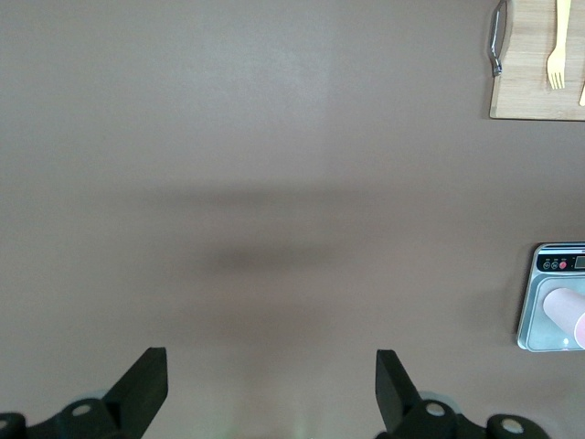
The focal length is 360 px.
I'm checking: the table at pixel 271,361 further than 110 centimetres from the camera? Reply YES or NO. NO
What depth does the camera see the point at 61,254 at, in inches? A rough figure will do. about 21 inches
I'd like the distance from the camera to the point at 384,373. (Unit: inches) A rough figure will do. about 5 inches
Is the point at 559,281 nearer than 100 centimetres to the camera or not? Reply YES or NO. YES
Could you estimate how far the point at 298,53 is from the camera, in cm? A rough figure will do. about 49 centimetres
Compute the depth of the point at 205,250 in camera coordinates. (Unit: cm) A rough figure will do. about 55 centimetres
